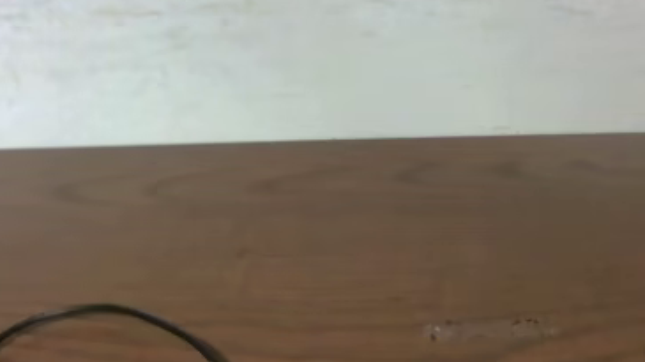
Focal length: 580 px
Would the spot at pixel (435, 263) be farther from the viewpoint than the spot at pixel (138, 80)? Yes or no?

no

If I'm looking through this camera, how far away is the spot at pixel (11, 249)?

Its depth is about 47.7 centimetres.

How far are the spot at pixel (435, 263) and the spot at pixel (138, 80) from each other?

About 38.2 centimetres apart.

